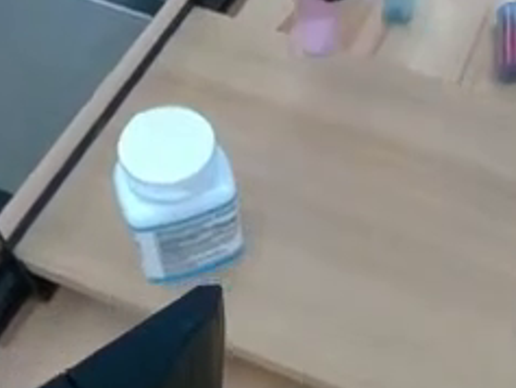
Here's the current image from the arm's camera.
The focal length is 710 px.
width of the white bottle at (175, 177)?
5 centimeters
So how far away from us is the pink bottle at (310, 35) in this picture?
38 centimeters
